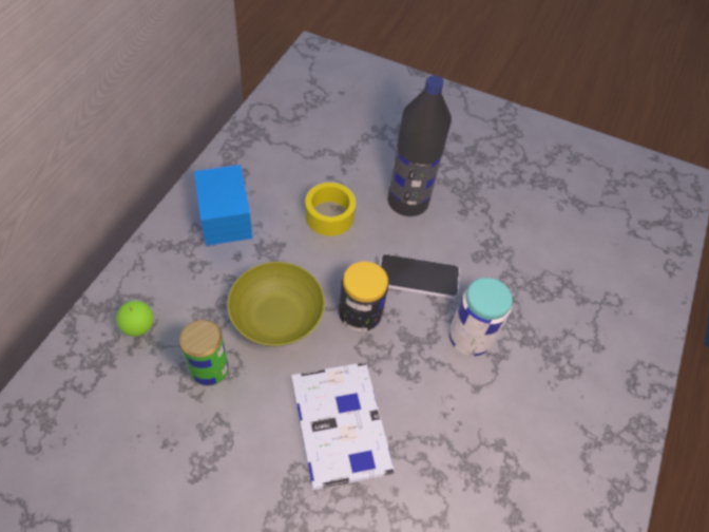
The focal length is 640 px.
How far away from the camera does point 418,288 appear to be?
1.202 meters

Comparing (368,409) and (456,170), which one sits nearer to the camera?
(368,409)

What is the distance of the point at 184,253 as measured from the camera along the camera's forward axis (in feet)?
3.992

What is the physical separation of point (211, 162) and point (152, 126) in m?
0.286

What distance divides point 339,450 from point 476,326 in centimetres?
29.9

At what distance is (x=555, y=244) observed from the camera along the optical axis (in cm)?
129.5

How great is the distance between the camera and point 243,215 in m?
1.181

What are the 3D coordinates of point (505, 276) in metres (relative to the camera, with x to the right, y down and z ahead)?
(0.292, 0.019, 1.243)

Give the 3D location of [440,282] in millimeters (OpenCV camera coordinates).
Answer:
(162, 31, 1214)

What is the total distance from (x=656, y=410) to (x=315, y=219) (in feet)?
2.265

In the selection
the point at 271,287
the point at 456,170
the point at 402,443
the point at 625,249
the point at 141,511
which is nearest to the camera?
the point at 141,511

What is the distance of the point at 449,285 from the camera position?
1.211 m

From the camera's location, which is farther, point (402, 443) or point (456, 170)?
point (456, 170)

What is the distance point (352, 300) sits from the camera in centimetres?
107.0

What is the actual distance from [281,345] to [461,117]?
728 millimetres

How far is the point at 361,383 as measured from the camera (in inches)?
42.58

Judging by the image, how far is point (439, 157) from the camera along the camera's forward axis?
1186 mm
